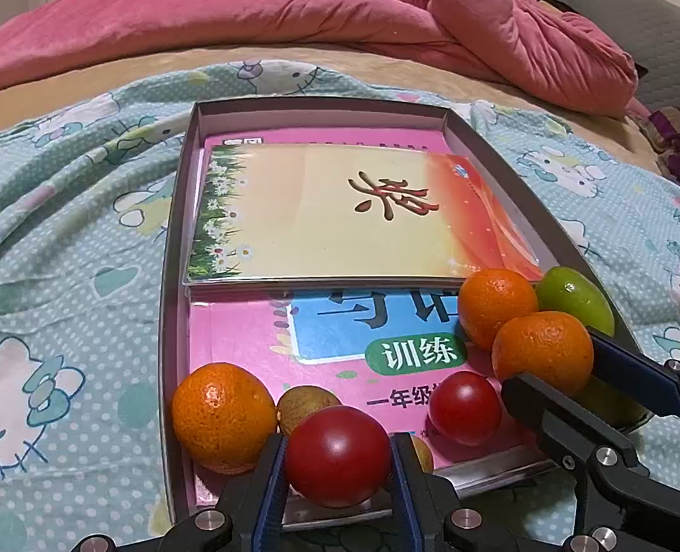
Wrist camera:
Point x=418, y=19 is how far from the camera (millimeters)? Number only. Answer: 584
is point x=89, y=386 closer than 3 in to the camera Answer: no
